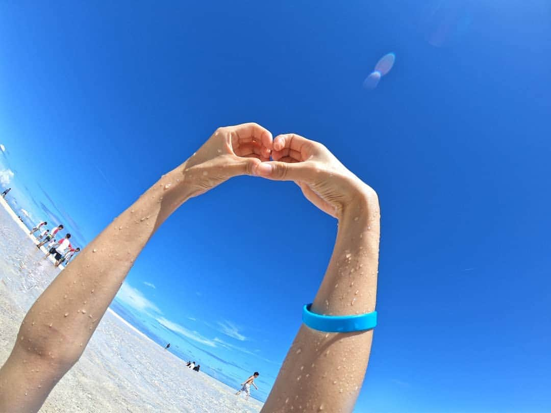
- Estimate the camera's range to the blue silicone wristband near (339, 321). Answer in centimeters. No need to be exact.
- 31 cm.
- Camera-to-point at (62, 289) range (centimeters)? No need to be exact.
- 37 cm.
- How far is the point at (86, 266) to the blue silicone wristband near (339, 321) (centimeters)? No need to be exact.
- 27 cm.
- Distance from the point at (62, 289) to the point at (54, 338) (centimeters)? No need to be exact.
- 5 cm.
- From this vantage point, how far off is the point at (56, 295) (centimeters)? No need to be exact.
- 36 cm.
